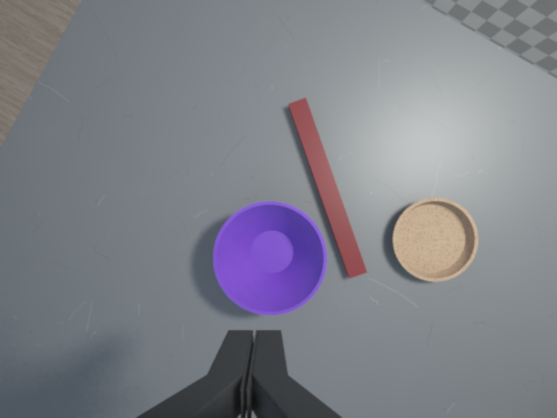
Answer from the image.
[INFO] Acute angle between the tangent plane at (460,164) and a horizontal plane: 0°
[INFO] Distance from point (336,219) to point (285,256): 57 mm
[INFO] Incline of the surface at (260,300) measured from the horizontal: 59°
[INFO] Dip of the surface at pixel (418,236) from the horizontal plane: 0°
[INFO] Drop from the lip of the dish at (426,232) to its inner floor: 9 mm
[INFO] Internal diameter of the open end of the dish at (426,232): 68 mm
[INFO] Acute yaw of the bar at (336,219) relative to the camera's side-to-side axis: 71°
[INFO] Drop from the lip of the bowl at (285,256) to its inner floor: 36 mm
